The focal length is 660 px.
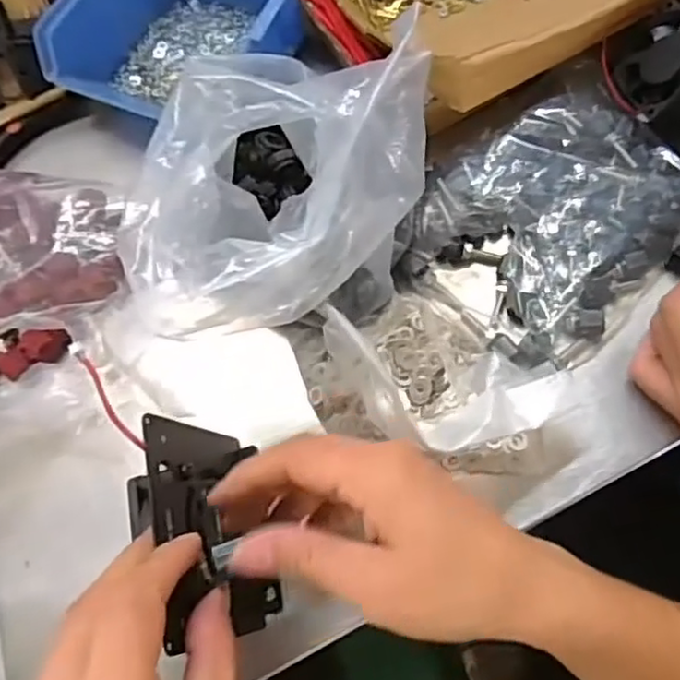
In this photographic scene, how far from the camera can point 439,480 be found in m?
0.280

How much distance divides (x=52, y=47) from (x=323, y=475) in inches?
13.27

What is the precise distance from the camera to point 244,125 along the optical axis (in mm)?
338

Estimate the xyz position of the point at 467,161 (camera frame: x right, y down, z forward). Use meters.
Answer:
(0.083, -0.112, 0.395)

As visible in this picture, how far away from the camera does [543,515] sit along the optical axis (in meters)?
0.348

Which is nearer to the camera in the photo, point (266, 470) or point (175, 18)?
point (266, 470)

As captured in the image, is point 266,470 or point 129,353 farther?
point 129,353

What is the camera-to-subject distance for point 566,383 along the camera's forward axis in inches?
13.20

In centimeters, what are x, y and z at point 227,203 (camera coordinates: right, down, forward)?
(-5.5, -7.5, 36.8)

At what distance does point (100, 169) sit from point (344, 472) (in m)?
0.306

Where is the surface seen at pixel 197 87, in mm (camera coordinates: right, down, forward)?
(-70, -136, 362)

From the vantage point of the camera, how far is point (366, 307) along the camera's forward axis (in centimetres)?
37.7

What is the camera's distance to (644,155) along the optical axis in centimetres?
38.4

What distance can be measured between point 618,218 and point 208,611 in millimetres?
299

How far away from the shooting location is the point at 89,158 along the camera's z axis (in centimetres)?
47.9

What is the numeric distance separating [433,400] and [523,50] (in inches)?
8.44

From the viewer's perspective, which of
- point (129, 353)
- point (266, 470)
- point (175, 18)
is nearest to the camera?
point (266, 470)

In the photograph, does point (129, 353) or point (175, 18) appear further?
point (175, 18)

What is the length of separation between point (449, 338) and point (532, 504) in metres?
0.104

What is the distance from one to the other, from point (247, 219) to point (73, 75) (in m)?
0.185

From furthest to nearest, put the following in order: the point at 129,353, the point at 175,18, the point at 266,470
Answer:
1. the point at 175,18
2. the point at 129,353
3. the point at 266,470

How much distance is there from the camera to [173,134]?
36.0 centimetres

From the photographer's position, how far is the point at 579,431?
0.365 m
